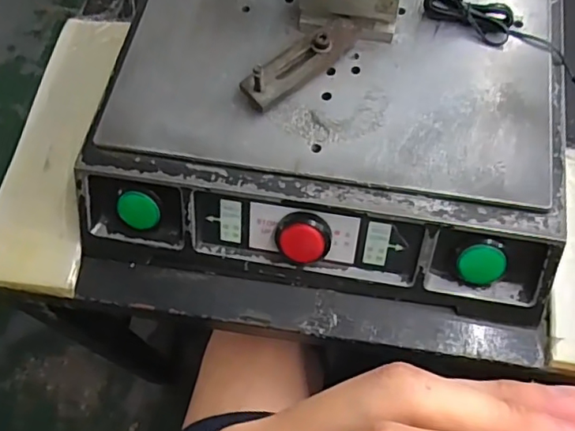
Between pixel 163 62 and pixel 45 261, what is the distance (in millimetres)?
202

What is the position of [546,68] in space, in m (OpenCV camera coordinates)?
(0.210, -0.120, 0.450)

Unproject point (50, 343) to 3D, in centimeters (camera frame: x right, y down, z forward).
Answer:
(-47.3, 25.7, 110.9)

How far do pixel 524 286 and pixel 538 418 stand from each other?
0.327 meters

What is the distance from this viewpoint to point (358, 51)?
1.516ft

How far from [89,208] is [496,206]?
0.323m

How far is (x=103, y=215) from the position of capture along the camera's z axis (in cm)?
47.4

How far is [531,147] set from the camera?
42.1 centimetres

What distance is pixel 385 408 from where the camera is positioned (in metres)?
0.142

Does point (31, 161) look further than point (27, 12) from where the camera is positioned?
No

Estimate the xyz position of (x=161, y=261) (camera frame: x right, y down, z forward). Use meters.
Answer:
(-0.109, 0.040, 0.481)

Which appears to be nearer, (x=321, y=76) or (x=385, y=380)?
(x=385, y=380)

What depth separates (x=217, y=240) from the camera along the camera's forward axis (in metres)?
0.463

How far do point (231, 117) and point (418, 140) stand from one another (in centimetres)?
14.8

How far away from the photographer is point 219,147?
433 millimetres

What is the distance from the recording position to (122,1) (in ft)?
1.987

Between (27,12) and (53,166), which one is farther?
(27,12)

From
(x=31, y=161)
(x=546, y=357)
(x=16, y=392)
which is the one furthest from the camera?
(x=16, y=392)

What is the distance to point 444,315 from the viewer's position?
454 mm

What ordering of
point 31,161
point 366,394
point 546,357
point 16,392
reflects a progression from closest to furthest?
1. point 366,394
2. point 546,357
3. point 31,161
4. point 16,392

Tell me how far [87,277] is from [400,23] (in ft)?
1.141

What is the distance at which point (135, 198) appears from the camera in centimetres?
45.7

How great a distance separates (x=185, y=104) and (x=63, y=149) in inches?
6.05
